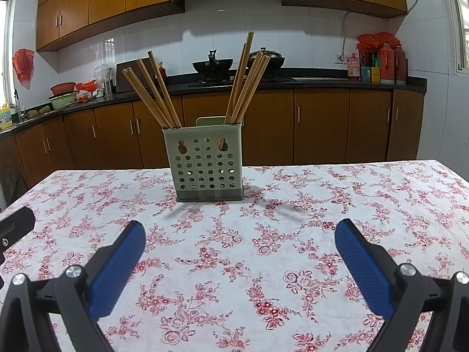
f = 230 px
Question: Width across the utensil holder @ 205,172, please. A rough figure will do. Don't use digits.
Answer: five inches

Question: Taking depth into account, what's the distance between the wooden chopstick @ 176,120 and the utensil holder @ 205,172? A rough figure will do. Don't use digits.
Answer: four inches

